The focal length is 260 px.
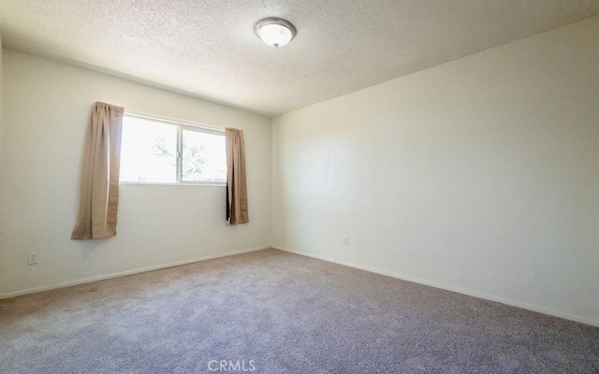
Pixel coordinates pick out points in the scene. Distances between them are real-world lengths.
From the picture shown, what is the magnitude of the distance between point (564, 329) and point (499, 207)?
106 centimetres

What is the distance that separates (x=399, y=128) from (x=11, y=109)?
4275 mm

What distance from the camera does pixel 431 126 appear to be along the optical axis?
118 inches

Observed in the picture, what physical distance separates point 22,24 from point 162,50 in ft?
3.56

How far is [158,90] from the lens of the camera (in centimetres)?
360

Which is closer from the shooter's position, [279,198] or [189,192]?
[189,192]

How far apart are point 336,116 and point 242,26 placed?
2.06 m

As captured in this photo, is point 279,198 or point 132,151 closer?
point 132,151

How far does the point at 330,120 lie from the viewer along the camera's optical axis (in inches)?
160

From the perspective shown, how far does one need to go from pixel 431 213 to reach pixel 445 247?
0.40 meters

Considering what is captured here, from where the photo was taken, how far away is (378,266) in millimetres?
3420

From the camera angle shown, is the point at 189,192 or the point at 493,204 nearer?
the point at 493,204

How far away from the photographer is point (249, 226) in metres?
4.64

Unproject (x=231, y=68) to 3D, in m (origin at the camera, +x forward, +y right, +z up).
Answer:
(3.02, -0.80, 1.40)

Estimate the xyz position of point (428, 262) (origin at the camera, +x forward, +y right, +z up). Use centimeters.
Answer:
(297, 150, -88)

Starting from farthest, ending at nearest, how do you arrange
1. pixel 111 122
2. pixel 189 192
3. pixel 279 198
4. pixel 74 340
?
pixel 279 198, pixel 189 192, pixel 111 122, pixel 74 340

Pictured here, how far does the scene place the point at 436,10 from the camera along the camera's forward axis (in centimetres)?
206

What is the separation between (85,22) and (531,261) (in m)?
4.49

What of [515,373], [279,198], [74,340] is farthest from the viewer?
[279,198]

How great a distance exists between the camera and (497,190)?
254 cm

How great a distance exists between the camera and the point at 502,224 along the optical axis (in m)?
2.50

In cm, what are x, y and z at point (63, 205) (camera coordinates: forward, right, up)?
(288, -266, -21)

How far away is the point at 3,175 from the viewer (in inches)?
101
